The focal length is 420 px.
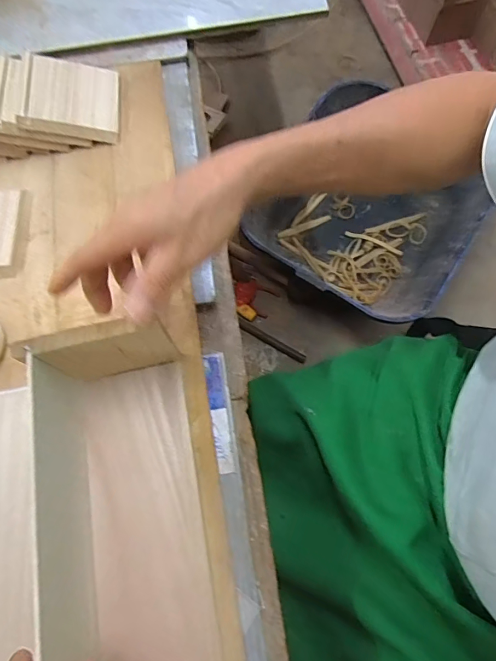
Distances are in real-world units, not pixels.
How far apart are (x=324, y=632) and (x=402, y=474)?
17.6 cm

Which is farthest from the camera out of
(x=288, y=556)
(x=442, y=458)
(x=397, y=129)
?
(x=288, y=556)

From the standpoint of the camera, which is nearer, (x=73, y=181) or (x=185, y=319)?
(x=185, y=319)

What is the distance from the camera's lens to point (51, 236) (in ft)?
1.365

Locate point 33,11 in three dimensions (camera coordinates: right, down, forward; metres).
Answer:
(-0.252, -0.376, 0.499)

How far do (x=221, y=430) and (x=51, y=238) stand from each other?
0.251 meters

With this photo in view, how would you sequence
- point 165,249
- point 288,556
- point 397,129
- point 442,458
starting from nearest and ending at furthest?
1. point 165,249
2. point 397,129
3. point 442,458
4. point 288,556

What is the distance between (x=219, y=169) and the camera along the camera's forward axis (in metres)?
0.260

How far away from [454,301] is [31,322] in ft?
3.581

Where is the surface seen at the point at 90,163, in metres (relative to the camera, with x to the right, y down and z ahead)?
(-0.163, -0.174, 0.440)

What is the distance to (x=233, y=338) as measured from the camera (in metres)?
0.390

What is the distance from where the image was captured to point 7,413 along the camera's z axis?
35.4cm

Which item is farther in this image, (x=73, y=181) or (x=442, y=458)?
(x=73, y=181)

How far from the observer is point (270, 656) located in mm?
307

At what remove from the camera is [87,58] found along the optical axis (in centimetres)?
48.8

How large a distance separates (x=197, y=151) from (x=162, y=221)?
0.237 m

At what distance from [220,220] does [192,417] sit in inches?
6.74

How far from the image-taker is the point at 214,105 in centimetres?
137.1

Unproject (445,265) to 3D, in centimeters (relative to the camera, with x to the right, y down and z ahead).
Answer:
(47.1, -15.5, 97.6)

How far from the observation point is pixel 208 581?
30.9cm

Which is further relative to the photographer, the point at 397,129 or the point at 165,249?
the point at 397,129

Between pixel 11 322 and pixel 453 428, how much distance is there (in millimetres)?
403

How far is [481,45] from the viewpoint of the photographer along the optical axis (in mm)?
1198
